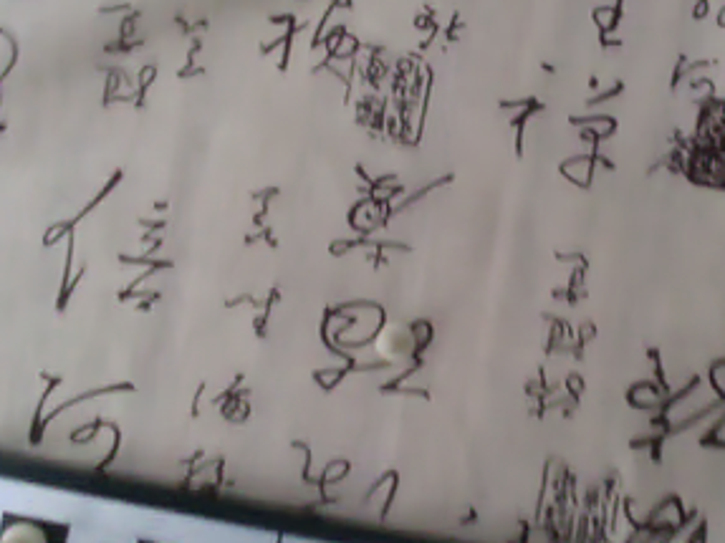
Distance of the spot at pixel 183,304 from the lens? 40.7 centimeters
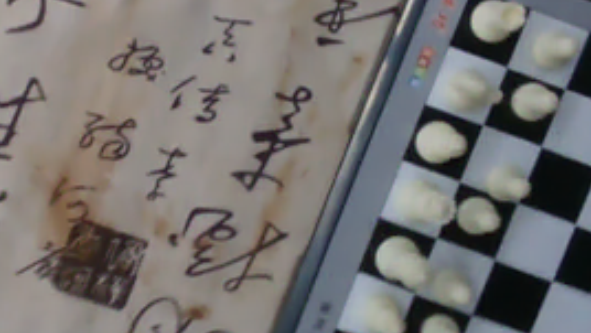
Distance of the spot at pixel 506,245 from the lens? 38.2 centimeters
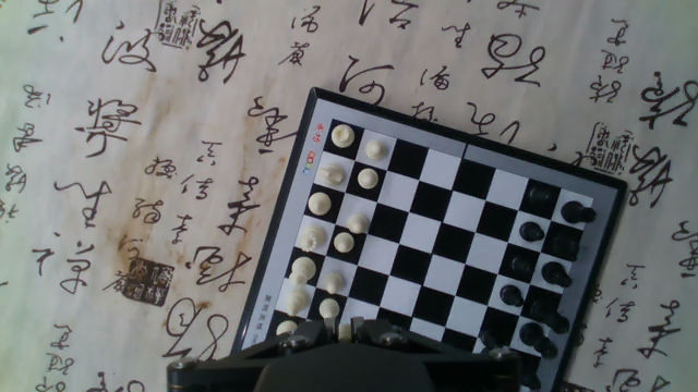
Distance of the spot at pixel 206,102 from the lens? 33.9 centimeters
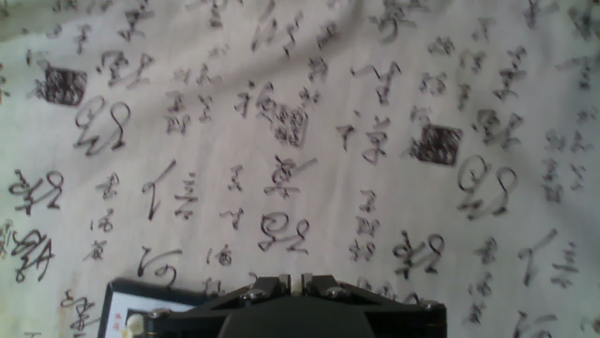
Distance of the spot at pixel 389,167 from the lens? 34.2 centimeters
